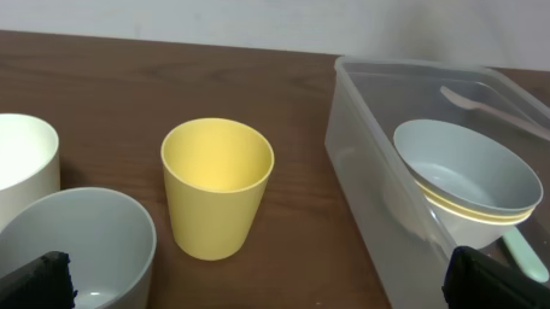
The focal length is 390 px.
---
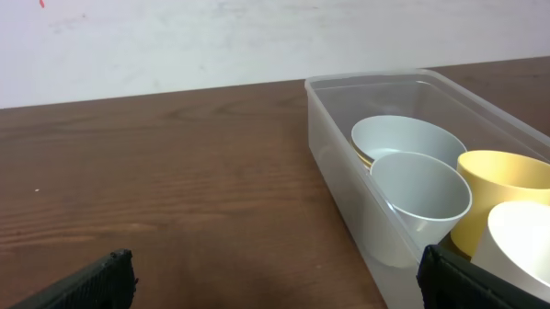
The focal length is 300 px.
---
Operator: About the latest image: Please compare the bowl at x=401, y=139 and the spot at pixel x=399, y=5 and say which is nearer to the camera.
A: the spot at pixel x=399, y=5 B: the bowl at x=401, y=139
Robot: B: the bowl at x=401, y=139
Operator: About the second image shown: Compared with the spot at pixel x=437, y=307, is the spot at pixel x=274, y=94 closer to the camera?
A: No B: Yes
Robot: A: No
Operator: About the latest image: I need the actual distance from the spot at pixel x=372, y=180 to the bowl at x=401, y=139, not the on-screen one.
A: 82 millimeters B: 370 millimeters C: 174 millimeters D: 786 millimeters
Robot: C: 174 millimeters
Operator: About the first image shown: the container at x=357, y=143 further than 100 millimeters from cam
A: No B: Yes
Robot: B: Yes
